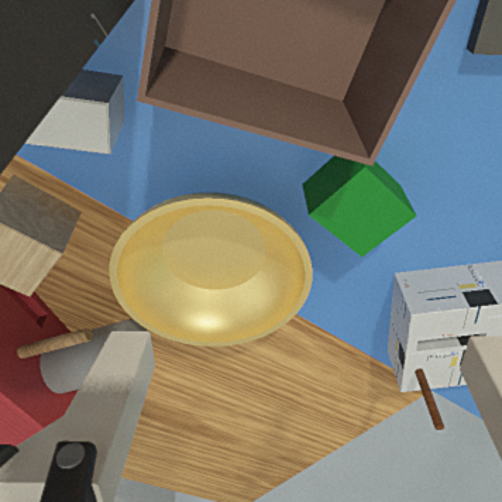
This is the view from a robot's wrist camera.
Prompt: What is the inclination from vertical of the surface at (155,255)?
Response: 57 degrees

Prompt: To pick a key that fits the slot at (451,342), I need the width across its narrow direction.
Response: 1.0cm

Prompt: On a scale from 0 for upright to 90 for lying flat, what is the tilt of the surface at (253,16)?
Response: 90 degrees

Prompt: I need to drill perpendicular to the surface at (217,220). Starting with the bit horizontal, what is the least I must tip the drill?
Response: 90 degrees

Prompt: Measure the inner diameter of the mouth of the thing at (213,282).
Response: 9.4cm

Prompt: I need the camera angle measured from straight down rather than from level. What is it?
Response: 40 degrees

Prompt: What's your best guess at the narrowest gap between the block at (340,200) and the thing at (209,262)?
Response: 1.0cm

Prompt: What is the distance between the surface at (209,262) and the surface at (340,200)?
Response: 8.7cm

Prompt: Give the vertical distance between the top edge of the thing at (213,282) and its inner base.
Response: 2.4cm

